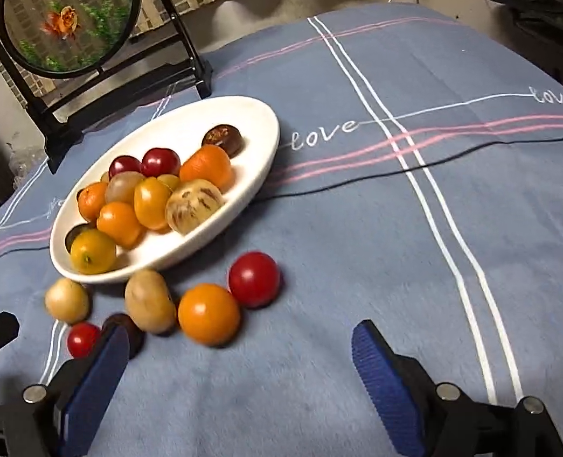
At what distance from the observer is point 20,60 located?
0.426 metres

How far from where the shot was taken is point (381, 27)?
0.437m

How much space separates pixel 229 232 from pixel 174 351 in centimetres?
9.8

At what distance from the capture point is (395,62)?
0.346 metres

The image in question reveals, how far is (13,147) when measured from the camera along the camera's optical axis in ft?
4.136

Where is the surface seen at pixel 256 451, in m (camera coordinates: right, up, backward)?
(-0.009, -0.108, -0.135)

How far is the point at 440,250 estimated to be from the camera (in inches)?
7.12

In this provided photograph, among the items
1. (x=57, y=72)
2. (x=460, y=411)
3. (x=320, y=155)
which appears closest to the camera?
(x=460, y=411)

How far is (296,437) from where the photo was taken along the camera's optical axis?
135 mm

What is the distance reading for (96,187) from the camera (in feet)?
0.961

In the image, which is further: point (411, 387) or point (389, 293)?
point (389, 293)

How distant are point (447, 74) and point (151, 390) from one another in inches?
15.49

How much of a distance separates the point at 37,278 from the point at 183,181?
8.49 inches

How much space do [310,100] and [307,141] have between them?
80 mm

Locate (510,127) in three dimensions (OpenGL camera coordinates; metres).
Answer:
(0.190, 0.082, -0.215)

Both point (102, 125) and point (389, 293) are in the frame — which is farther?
point (102, 125)

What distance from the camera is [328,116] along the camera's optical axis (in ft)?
1.015

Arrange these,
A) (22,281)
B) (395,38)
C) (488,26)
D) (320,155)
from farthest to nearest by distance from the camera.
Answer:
(488,26)
(395,38)
(22,281)
(320,155)

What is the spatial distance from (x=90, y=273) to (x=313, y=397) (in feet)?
0.604

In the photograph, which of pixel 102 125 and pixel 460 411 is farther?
pixel 102 125

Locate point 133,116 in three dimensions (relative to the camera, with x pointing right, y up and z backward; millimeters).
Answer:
(-264, 208, -538)

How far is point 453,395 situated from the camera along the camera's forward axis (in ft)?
0.227

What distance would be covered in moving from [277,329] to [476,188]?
0.527ft
